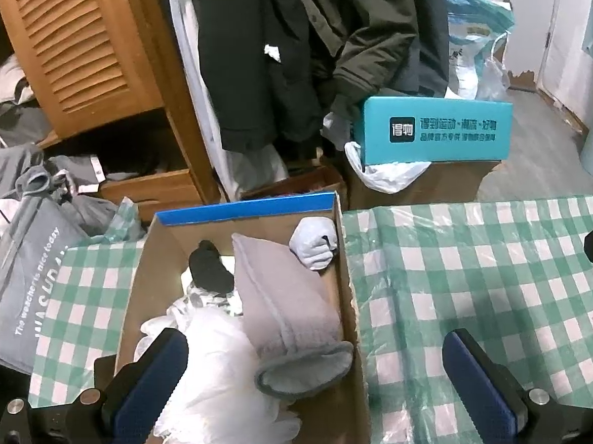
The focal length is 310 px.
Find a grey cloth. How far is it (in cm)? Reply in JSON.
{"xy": [291, 323], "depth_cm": 25.5}
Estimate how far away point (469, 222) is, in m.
0.423
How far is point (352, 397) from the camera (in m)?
0.304
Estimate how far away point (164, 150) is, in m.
1.027
